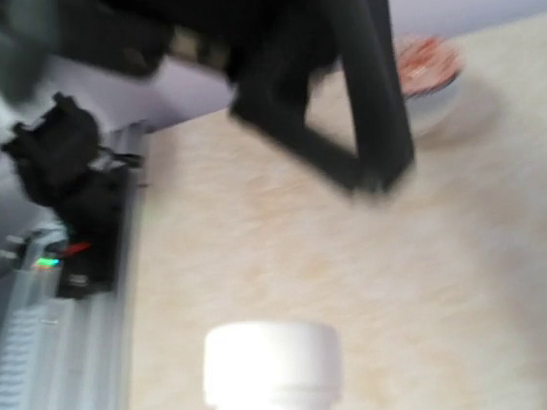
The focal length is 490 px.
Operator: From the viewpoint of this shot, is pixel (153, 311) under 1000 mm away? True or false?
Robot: true
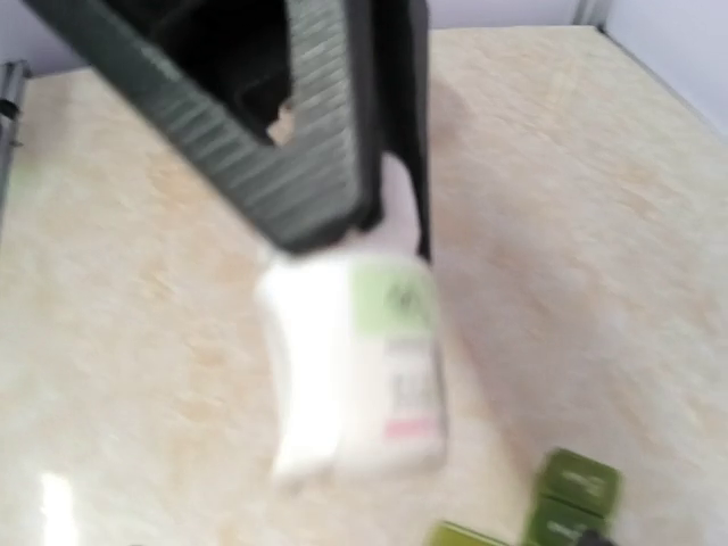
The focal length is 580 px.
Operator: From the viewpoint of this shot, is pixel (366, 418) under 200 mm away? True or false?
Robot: true
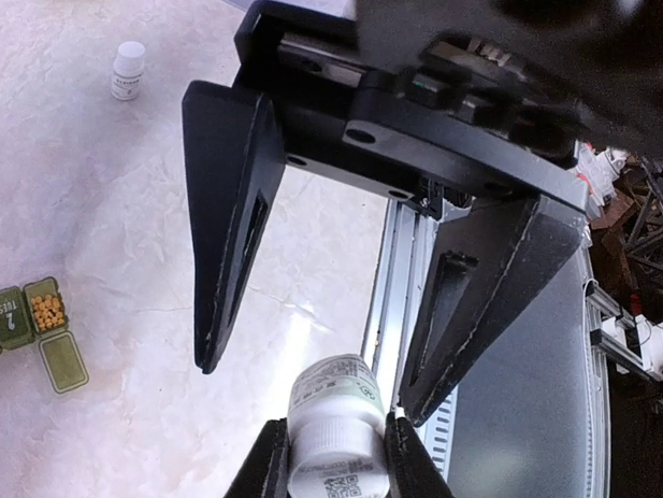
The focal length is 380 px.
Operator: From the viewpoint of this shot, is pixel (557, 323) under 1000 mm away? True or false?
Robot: true
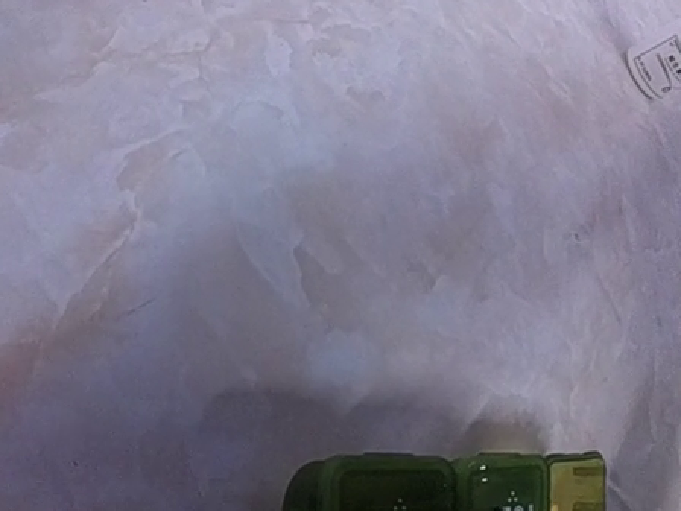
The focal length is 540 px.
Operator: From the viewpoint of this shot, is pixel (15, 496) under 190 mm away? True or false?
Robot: true
